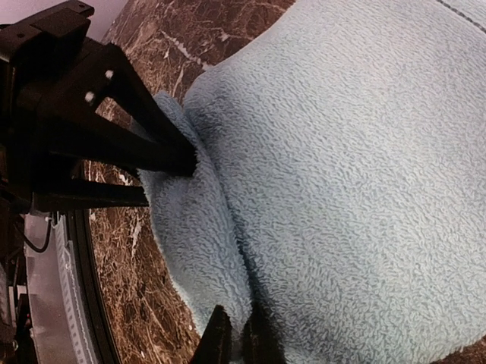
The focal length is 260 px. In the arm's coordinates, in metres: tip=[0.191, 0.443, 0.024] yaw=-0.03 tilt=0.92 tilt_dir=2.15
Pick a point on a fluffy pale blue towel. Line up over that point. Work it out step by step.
Fluffy pale blue towel: at (338, 132)
Spot straight below the gripper: (236, 314)
Offset right in the picture ≈ 0.045 m
Offset up in the picture ≈ 0.063 m
Picture right, in the arm's axes = (cos(yaw), sin(yaw)) = (cos(-0.03), sin(-0.03)) = (1.000, -0.030)
Picture up, in the arm's axes = (-sin(yaw), cos(yaw)) = (0.030, 1.000)
Move = offset right · picture right + offset up · picture up = 0.045 · (1.000, -0.030) + 0.063 · (0.030, 1.000) = (0.047, 0.062) m
New position = tip + move = (0.191, 0.443) + (0.047, 0.062) = (0.238, 0.505) m
Length of the move = √(0.047² + 0.062²) = 0.078 m
Lined up to begin with (within 0.02 m)? 0.078 ≥ 0.02, so no
